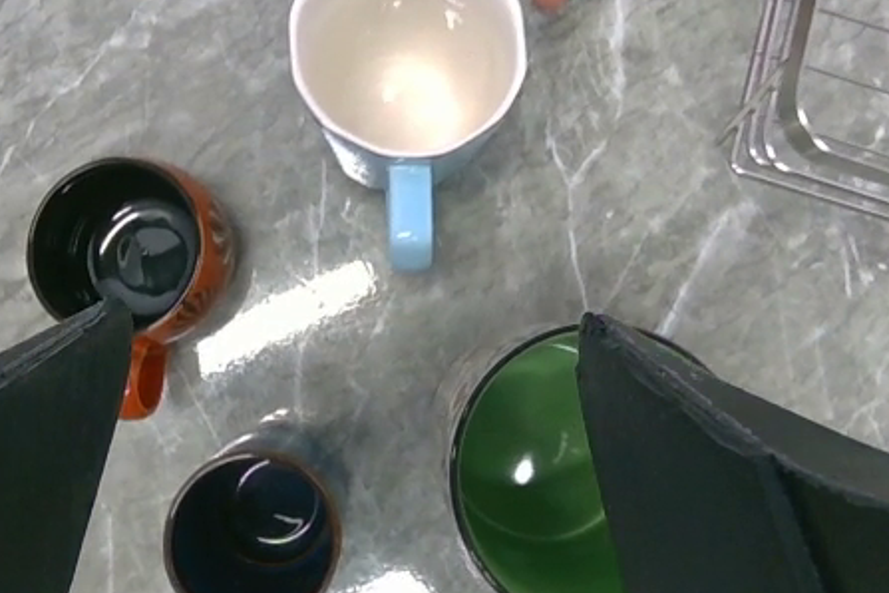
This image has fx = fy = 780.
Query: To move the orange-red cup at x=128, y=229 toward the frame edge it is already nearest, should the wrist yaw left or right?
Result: right
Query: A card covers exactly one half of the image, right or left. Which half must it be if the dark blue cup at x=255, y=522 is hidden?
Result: left
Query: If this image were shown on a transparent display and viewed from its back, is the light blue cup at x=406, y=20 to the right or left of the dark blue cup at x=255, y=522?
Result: left
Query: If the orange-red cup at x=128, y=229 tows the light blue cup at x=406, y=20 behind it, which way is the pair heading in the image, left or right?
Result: left
